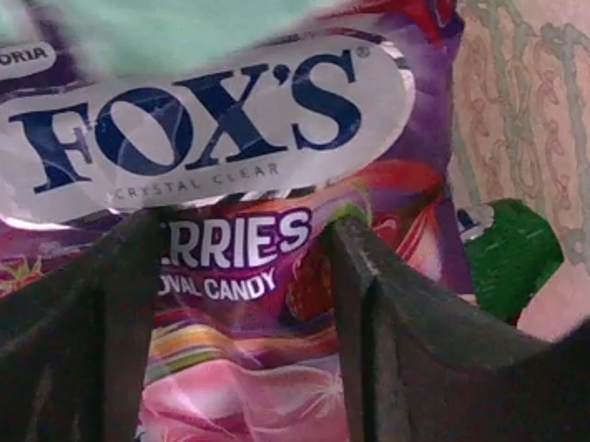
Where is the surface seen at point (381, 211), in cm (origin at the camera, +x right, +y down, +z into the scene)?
(1.6, -0.2, 12.6)

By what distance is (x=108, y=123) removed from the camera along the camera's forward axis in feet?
0.374

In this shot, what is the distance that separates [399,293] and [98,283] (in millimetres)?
41

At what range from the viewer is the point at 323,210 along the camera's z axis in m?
0.123

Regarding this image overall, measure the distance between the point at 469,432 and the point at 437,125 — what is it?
9.0cm

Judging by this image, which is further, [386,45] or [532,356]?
[386,45]

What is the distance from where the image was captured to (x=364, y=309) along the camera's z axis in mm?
91

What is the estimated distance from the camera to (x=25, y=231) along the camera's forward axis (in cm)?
12.7

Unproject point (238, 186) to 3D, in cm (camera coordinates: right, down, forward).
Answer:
(-1.0, -0.6, 12.0)

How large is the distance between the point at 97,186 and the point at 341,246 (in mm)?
47

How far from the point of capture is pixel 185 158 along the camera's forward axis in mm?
117

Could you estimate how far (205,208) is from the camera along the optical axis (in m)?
0.121

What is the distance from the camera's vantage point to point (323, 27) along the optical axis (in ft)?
0.354

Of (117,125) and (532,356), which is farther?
(117,125)

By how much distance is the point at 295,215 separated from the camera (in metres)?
0.122

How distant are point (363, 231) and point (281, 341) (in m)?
0.029

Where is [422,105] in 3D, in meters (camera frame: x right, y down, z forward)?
(0.023, -0.021, 0.119)

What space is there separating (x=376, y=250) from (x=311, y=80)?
0.031 metres

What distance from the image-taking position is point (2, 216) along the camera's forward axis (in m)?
0.126
